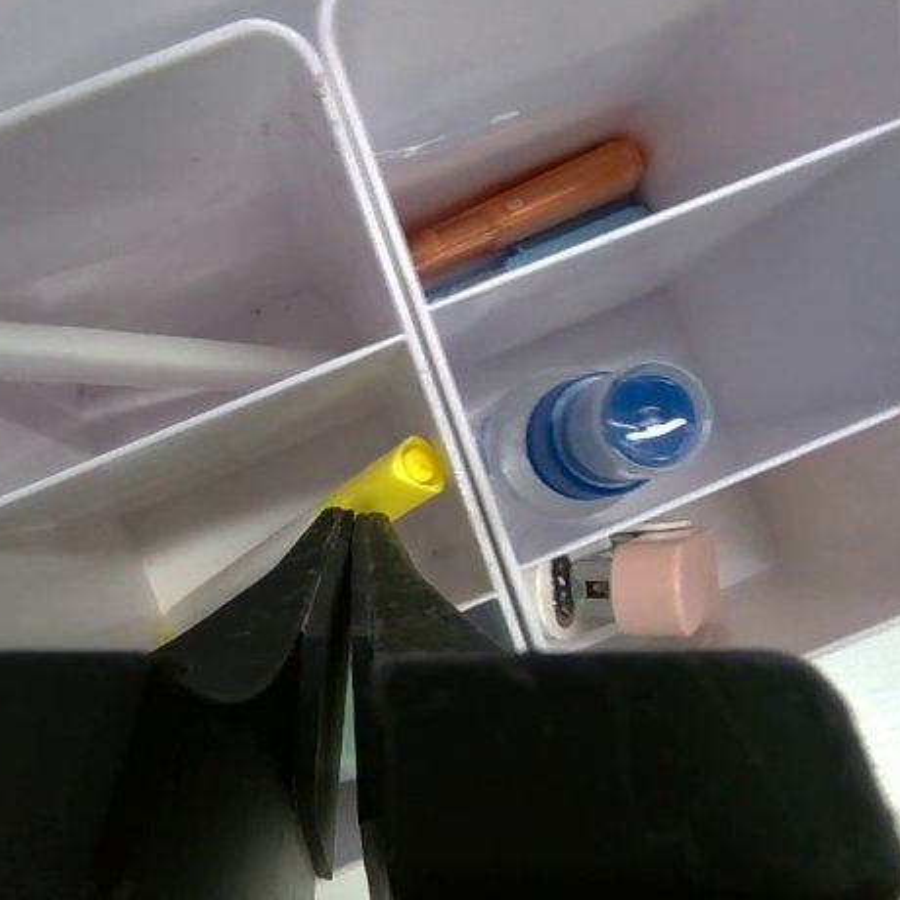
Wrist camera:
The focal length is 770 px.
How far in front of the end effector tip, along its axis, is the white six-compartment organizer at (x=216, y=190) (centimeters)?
5.2
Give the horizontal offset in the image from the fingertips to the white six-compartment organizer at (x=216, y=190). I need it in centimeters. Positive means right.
-2.6
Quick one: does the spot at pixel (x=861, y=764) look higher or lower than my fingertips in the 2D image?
lower
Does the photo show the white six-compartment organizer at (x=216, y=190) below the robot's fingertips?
no
